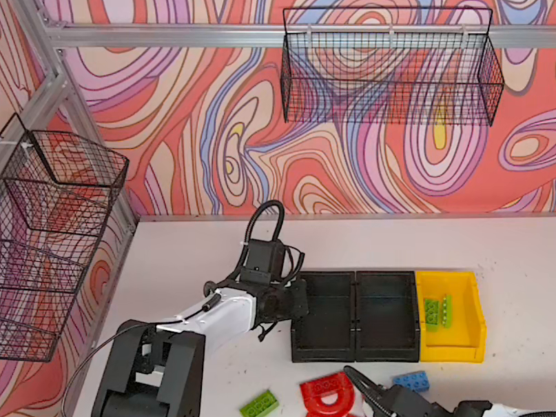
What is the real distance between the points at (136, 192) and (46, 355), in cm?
61.4
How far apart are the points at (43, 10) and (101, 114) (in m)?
0.210
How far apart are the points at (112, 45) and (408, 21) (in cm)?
56.0
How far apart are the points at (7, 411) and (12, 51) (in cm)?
60.0
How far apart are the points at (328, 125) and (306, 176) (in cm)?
14.3
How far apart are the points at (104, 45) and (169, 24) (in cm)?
13.8
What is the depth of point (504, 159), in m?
1.175
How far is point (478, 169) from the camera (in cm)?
119.0
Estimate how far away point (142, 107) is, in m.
1.047
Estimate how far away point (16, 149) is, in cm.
79.7
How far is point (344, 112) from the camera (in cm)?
107.8
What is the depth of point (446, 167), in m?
1.193
